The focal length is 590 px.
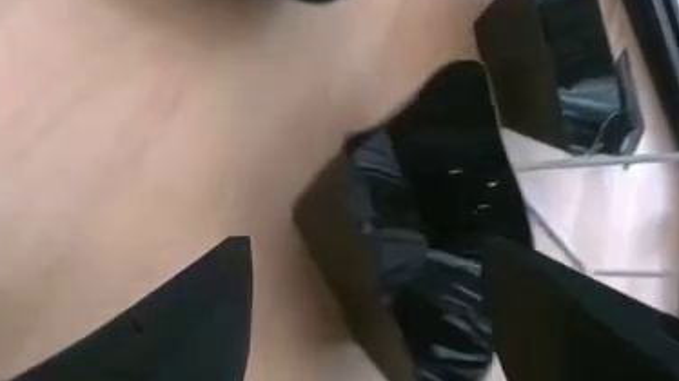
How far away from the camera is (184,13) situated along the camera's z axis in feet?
0.508

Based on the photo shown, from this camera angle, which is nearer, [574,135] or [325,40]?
[325,40]

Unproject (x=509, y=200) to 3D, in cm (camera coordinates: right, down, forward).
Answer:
(6.1, 0.3, 21.8)

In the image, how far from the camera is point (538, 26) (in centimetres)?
26.1

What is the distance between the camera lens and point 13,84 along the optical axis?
4.66 inches

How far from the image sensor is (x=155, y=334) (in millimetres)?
66

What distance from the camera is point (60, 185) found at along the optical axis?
0.410ft

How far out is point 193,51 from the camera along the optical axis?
0.514ft

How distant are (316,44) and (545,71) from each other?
0.119 m

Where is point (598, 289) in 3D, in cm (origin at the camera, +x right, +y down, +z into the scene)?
(3.5, 1.3, 8.3)

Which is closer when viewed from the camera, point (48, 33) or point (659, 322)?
point (659, 322)

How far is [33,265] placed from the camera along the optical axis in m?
0.119

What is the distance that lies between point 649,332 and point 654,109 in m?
0.527

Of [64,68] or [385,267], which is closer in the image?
[64,68]

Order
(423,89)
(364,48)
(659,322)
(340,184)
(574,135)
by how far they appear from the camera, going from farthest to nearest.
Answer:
1. (574,135)
2. (364,48)
3. (423,89)
4. (340,184)
5. (659,322)

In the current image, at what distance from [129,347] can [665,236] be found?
55.4 centimetres

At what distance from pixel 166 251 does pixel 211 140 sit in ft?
0.109

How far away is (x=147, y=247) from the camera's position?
141 millimetres

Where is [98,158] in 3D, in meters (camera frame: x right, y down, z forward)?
(-0.056, -0.007, 0.133)

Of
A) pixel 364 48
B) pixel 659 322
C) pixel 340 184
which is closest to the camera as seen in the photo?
pixel 659 322

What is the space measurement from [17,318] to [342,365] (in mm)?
109

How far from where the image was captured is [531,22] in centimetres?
26.1

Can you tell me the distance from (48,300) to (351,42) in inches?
5.39
